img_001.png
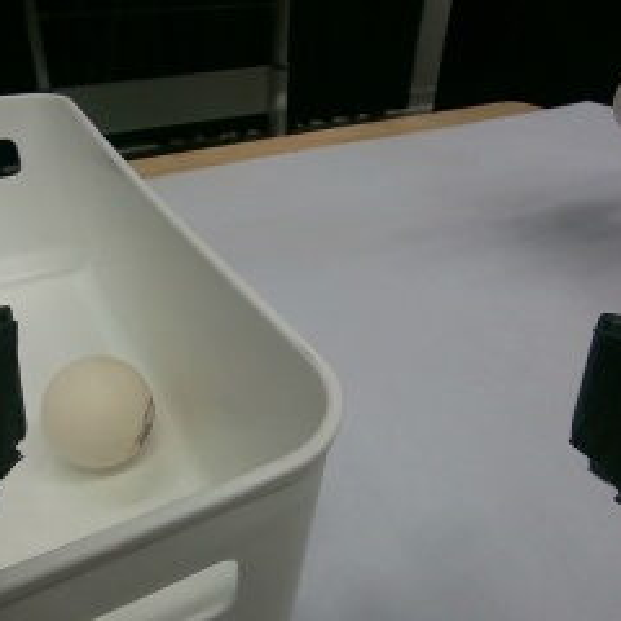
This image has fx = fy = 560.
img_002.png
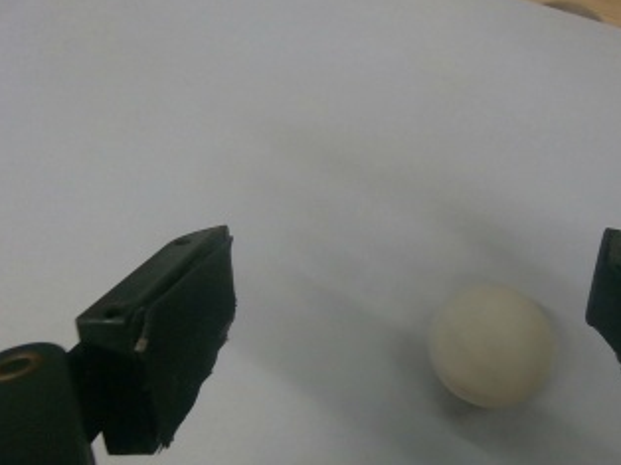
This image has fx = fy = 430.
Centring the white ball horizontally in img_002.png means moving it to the left.
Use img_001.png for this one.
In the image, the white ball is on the left.
